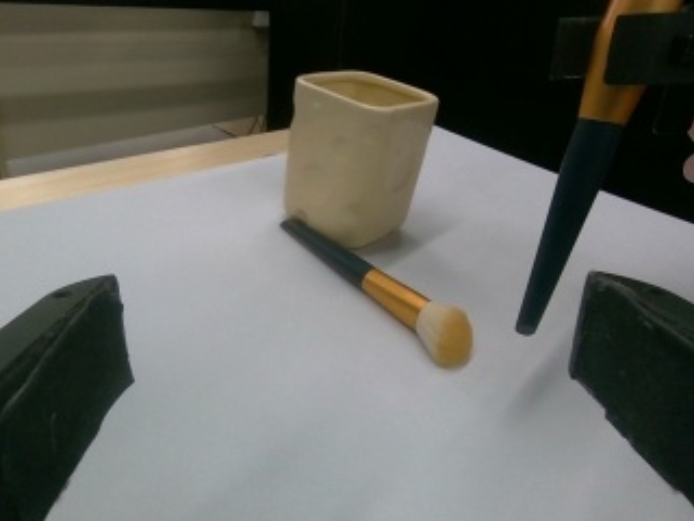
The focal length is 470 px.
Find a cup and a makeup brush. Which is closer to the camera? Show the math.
Cup: at (363, 118), depth: about 28.9 cm
Makeup brush: at (437, 320), depth: about 26.2 cm
Comparison: 26.2 < 28.9
Closer: makeup brush
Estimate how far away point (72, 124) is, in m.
1.39
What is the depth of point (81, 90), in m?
1.35
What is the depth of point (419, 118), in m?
0.31
